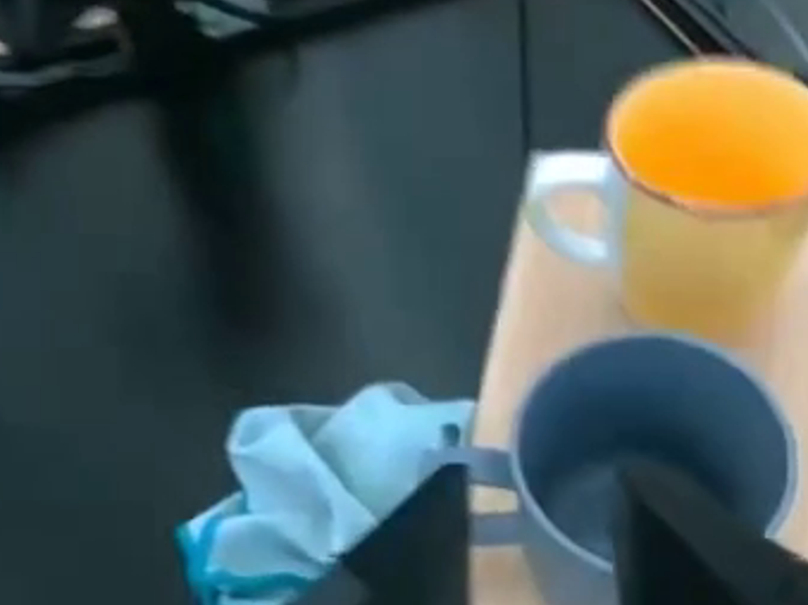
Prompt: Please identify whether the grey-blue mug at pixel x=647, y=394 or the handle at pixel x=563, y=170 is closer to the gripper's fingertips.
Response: The grey-blue mug.

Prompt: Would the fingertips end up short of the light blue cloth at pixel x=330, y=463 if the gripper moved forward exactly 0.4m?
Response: No.

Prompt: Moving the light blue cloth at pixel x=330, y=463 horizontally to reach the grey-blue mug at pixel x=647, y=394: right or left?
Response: Right.

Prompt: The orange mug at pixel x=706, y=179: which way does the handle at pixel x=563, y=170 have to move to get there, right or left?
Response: Right.

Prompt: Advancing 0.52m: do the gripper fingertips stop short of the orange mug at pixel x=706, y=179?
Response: No.

